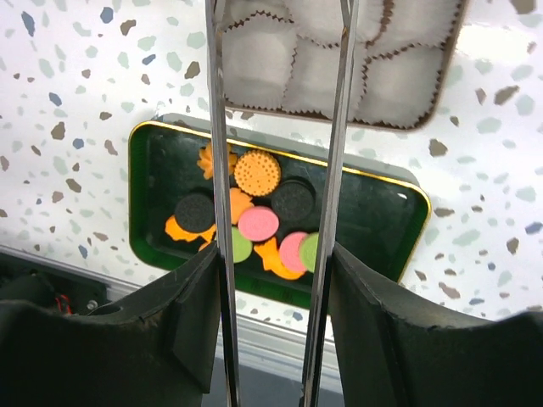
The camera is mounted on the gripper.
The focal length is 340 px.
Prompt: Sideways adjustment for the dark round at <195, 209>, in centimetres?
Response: left: 8.9 cm

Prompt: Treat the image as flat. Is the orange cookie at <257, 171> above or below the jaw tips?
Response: above

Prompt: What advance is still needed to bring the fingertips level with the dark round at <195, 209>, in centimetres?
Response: 15.0 cm

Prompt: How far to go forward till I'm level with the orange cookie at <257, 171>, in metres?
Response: 0.167 m

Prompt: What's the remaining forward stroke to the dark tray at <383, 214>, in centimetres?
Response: 13.9 cm

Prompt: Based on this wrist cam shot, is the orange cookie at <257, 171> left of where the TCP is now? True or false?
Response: true

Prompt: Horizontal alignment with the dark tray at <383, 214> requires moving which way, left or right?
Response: right

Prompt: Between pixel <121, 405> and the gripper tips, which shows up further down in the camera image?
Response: pixel <121, 405>

